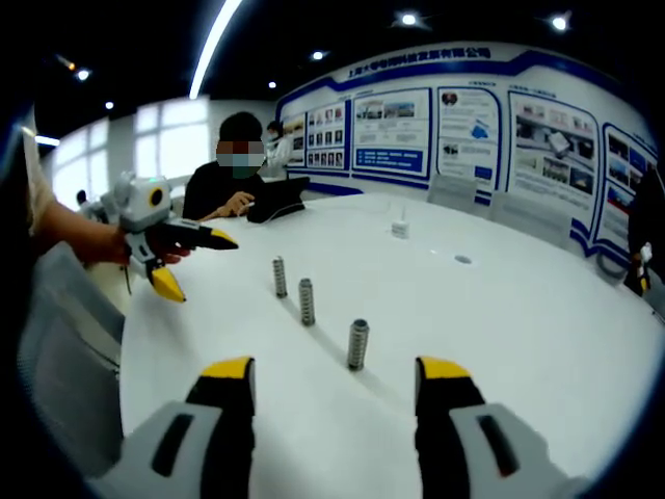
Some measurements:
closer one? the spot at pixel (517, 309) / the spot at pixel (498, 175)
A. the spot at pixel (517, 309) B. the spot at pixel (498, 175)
A
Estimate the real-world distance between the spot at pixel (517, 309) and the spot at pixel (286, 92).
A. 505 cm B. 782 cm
A
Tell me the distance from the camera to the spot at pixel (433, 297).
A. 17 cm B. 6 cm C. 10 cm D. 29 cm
D
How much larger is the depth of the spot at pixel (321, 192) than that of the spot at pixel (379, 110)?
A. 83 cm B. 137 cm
B
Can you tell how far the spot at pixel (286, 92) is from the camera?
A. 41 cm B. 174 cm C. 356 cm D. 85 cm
C
